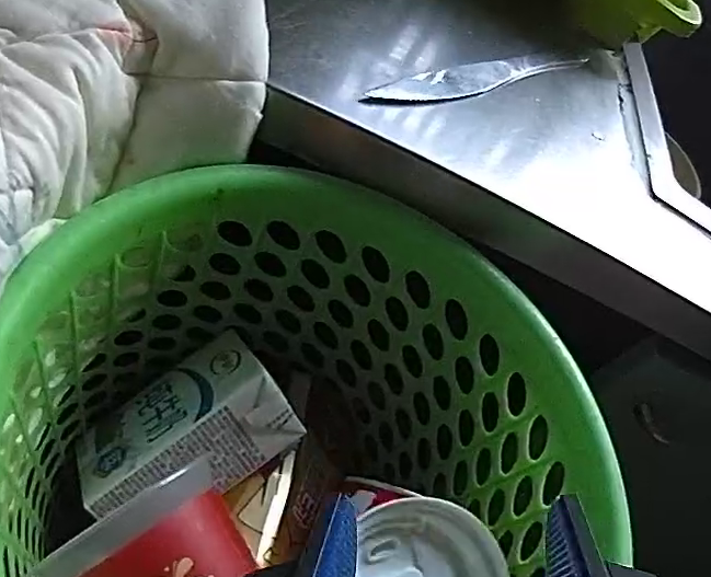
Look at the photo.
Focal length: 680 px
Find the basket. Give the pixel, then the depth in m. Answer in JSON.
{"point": [271, 207], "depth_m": 0.287}
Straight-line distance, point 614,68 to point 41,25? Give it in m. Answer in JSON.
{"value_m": 0.379}
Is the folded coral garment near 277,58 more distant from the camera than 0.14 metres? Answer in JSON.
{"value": null}
